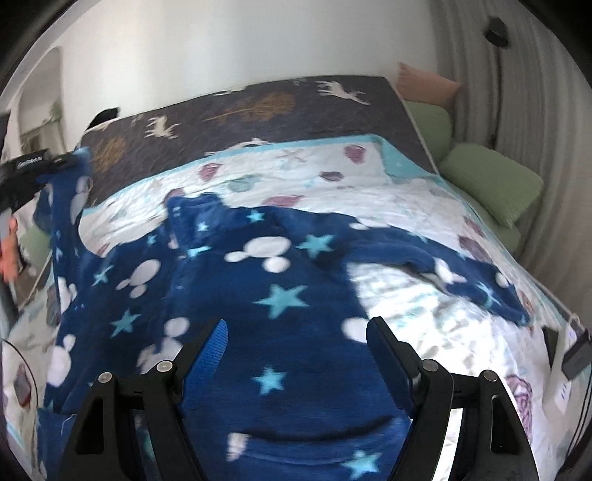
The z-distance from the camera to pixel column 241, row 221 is 36.7 cm.
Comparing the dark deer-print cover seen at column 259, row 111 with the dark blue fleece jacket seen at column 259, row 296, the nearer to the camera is the dark blue fleece jacket.
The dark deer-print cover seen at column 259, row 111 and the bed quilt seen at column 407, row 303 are 102.0 cm apart.
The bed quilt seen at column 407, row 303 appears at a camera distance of 22.9 cm.
